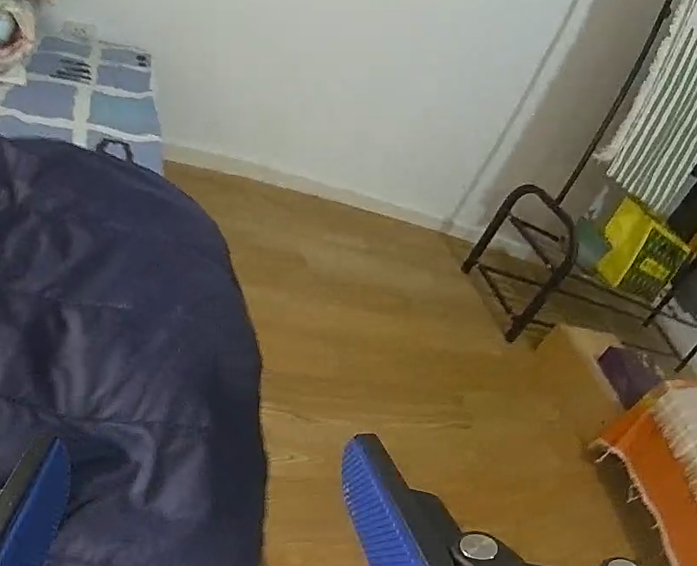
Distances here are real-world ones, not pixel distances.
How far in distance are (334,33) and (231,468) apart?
49.20 inches

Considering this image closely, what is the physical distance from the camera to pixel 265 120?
52.75 inches

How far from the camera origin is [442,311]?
1.402 meters

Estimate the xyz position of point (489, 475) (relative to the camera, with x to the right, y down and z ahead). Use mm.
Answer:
(305, 380, 1016)

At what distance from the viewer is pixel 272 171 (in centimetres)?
143.5

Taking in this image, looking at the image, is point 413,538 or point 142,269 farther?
point 142,269

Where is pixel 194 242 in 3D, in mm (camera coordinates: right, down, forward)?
(-87, -24, 294)

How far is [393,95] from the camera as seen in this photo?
1.404 m

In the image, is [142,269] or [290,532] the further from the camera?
[290,532]

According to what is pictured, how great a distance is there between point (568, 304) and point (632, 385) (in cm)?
56.1

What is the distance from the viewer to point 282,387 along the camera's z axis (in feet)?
2.989

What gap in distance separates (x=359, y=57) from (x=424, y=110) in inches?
10.29

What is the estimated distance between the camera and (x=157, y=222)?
28.5cm

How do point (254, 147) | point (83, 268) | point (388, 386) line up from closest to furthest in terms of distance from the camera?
point (83, 268)
point (388, 386)
point (254, 147)

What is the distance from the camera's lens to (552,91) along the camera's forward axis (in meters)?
1.516

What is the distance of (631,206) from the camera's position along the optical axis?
5.149 ft

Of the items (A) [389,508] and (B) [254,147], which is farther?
(B) [254,147]

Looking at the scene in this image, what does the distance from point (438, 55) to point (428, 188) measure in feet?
1.433

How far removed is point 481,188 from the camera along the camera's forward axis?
1705mm

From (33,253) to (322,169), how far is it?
4.316 ft

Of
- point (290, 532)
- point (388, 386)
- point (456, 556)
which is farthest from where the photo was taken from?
point (388, 386)

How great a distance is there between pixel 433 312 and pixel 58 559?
1.282m

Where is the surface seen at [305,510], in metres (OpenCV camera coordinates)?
(-0.052, 0.336, 0.738)
